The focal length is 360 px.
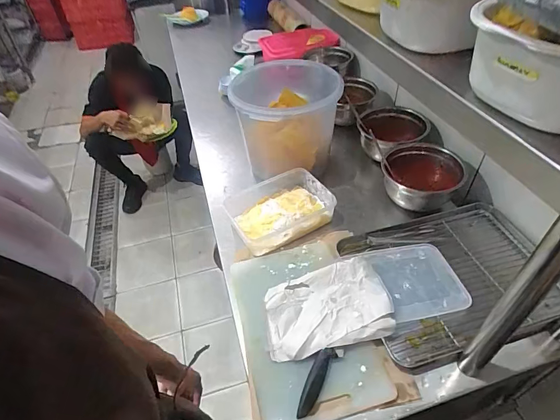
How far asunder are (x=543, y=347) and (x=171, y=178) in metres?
2.091

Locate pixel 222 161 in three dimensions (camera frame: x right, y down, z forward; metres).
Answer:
(-0.179, -0.151, 1.112)

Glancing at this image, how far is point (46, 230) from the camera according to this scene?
24.5 centimetres

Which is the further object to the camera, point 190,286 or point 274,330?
point 190,286

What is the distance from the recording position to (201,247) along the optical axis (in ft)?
6.369

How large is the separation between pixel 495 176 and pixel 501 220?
0.357ft

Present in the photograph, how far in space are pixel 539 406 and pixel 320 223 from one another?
715mm

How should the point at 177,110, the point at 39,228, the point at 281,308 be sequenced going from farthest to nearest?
1. the point at 177,110
2. the point at 281,308
3. the point at 39,228

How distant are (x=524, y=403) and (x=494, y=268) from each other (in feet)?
1.374

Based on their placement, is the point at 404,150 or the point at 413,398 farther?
the point at 404,150

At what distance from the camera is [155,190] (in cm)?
233.1

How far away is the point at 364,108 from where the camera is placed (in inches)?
42.85

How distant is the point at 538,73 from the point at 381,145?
2.078 feet

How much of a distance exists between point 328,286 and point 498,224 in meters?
0.453

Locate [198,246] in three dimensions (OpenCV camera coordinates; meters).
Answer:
(-0.441, 0.197, 1.948)

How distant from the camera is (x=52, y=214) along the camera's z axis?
0.809ft

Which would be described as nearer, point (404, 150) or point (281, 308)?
point (281, 308)

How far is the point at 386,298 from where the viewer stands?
67.9cm

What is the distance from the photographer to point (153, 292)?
183.2cm

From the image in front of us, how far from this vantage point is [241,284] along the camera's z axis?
0.797m

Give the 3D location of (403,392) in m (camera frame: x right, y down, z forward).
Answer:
(0.208, 0.306, 0.602)

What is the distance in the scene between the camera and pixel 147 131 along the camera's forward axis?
6.701ft

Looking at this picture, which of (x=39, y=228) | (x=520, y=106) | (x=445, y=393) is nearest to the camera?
(x=39, y=228)
